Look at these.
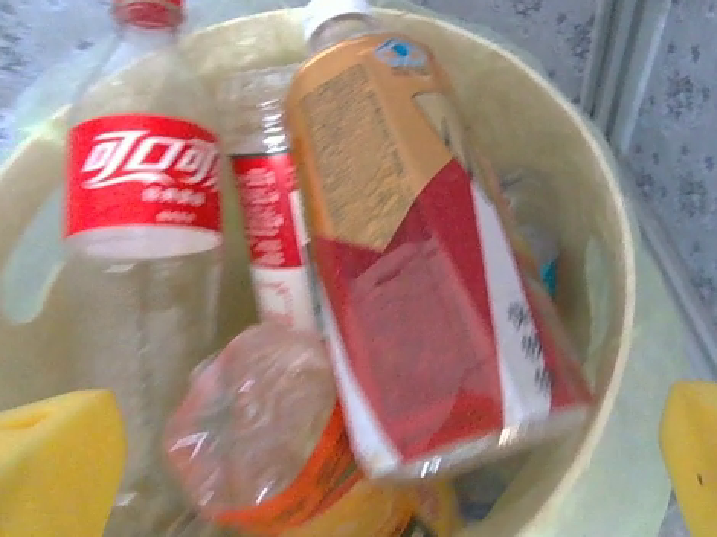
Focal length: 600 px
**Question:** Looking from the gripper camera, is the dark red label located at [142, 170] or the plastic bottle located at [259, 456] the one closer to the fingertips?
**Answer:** the plastic bottle

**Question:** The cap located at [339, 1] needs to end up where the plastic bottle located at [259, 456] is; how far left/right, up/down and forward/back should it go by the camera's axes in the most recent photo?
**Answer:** 0.019 m to the left, 0.157 m down and 0.062 m back

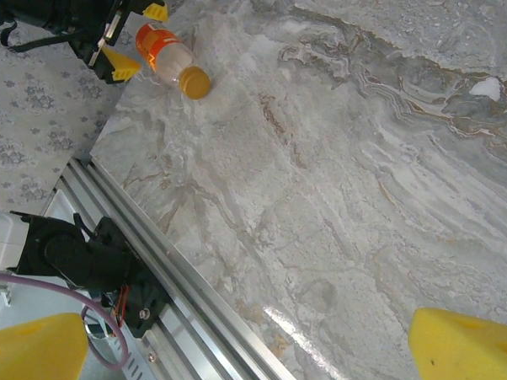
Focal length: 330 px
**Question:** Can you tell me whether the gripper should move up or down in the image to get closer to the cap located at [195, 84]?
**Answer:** up

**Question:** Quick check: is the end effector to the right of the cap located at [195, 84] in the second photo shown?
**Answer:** yes

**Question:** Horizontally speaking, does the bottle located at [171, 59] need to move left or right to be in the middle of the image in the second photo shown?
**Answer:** right

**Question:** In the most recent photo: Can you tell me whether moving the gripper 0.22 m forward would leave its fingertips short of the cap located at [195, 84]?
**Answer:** yes

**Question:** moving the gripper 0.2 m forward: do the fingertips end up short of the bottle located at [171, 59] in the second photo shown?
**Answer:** yes

